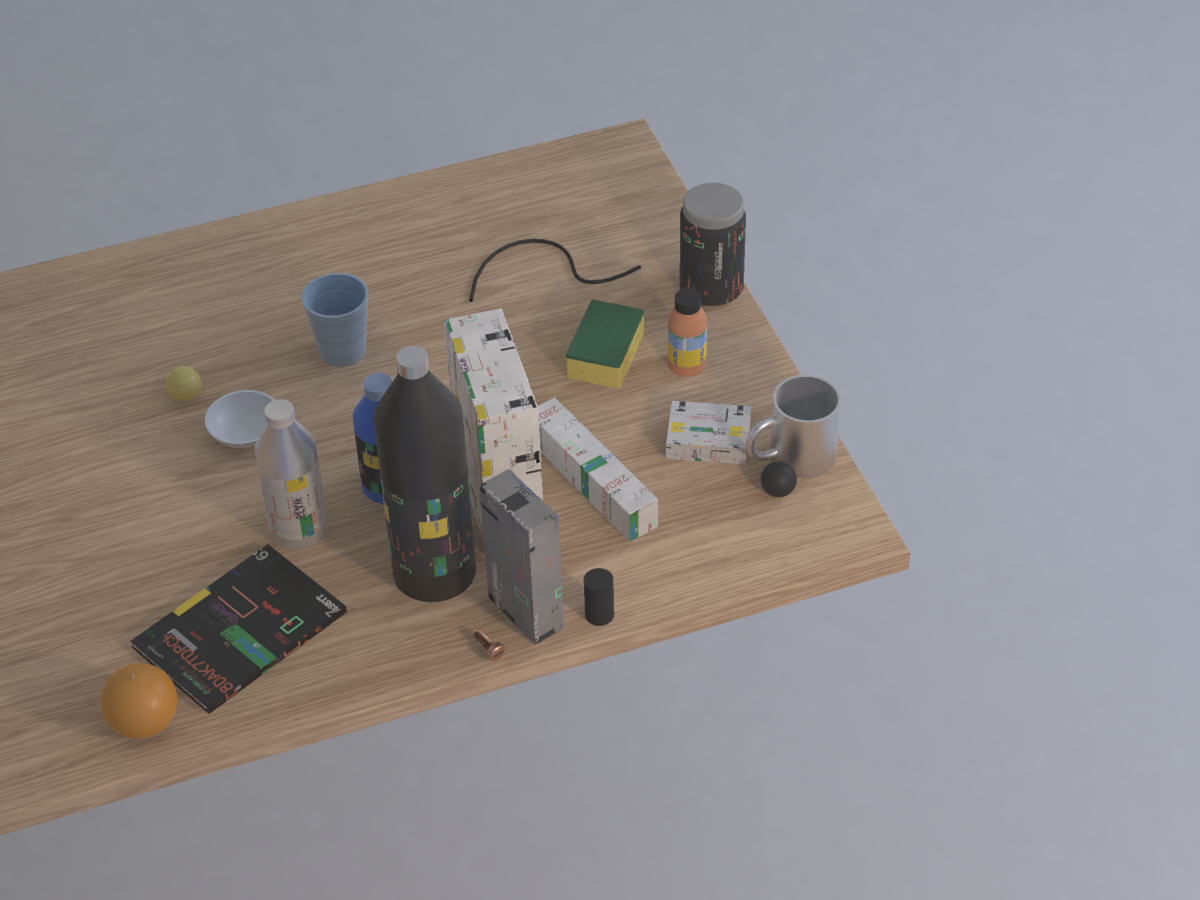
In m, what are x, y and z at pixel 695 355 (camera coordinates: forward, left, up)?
(2.625, -0.108, 0.107)

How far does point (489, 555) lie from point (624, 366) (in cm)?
36.5

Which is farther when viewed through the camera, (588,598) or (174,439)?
(174,439)

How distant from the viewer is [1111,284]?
12.561 feet

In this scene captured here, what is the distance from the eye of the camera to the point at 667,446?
2541 mm

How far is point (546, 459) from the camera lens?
255.9 cm

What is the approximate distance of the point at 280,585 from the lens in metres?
2.42

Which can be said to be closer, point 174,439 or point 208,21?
point 174,439

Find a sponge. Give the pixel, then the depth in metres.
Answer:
(605, 343), 2.633 metres

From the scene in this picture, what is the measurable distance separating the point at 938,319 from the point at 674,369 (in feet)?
4.03

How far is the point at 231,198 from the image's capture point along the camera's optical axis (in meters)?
4.03

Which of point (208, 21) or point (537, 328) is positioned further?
point (208, 21)

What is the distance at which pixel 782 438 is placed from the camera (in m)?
2.50

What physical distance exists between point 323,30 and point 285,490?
2.14 m

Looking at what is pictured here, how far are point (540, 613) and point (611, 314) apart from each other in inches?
18.09

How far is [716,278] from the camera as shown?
8.828 feet

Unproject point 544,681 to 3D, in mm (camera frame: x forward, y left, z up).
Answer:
(3268, 78, -326)

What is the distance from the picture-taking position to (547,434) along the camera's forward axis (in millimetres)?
2529

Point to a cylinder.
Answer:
[599, 596]
